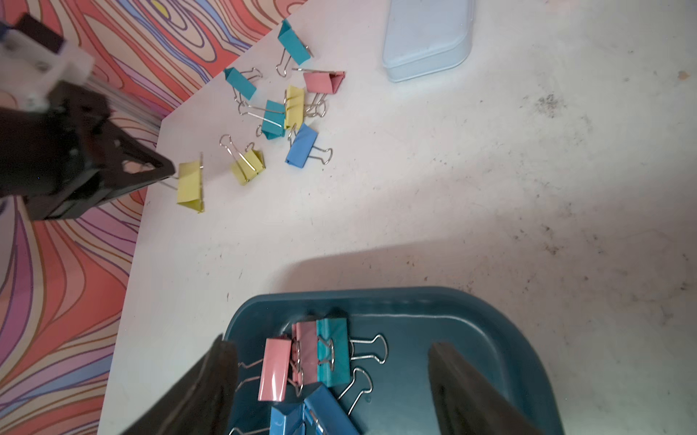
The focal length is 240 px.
- If the yellow clip near 294,102 slid straight toward the gripper, which way would it move across this image, left or right?
- right
- From the camera's view, which side of the gripper, right or left, is the same side the yellow clip near 294,102 is on?
- left
